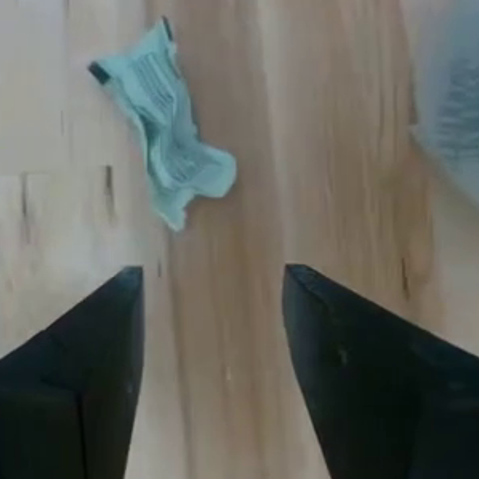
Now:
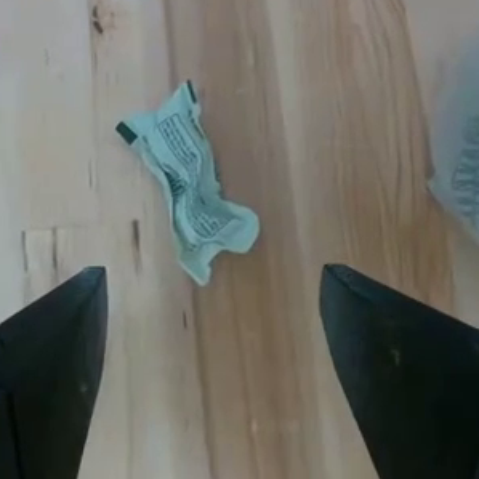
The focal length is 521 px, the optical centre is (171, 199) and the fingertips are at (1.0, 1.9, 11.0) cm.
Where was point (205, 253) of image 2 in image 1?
[180, 198]
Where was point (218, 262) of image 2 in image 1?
[193, 207]
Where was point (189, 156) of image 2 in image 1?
[165, 97]
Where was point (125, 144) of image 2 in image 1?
[98, 85]
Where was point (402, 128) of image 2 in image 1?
[387, 70]
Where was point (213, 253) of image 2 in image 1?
[189, 198]
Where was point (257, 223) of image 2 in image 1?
[234, 167]
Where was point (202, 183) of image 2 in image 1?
[178, 126]
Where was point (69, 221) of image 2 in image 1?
[39, 169]
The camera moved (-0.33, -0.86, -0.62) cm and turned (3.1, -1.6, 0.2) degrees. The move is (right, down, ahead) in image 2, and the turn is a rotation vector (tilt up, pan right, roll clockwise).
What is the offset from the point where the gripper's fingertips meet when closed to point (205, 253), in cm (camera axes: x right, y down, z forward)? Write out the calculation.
Same point in image 1: (180, 198)
Lens distortion: small
Without the rotation = (180, 198) rotated by (-3.1, 1.6, -0.2) degrees = (195, 226)
Disparity in y = 226 - 253 = -27 px
Pixels from centre = 226 - 199 = 27 px
Depth = (focal length * move down - pixels from centre * move ahead) / disparity = (521 * (-0.86) - 27 * (-0.62)) / (-27) = (-448.06 - (-16.74)) / (-27) = -431.32 / (-27) = 16.0 cm
Right of the camera = (x - centre x) * depth / focal length = (205 - 171) * 16.0 / 521 = 1.0 cm
Down from the camera = (y - centre y) * depth / focal length = (253 - 199) * 16.0 / 521 = 1.7 cm
Offset = (right, down, depth) - fingertips = (1.0, 1.7, 16.0) - (1.0, 1.9, 11.0) = (0.0, -0.2, 5.0) cm
Between the fingers? no
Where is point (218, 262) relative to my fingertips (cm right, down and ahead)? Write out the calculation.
Same point in image 1: (193, 207)
Lens distortion: small
Without the rotation = (193, 207) rotated by (-3.1, 1.6, -0.2) degrees = (208, 235)
Disparity in y = 235 - 262 = -27 px
Pixels from centre = 235 - 199 = 36 px
Depth = (focal length * move down - pixels from centre * move ahead) / disparity = (521 * (-0.86) - 36 * (-0.62)) / (-27) = (-448.06 - (-22.32)) / (-27) = -425.74 / (-27) = 15.8 cm
Right of the camera = (x - centre x) * depth / focal length = (218 - 171) * 15.8 / 521 = 1.4 cm
Down from the camera = (y - centre y) * depth / focal length = (262 - 199) * 15.8 / 521 = 1.9 cm
Offset = (right, down, depth) - fingertips = (1.4, 1.9, 15.8) - (1.0, 1.9, 11.0) = (0.4, 0.0, 4.8) cm
Between the fingers? no
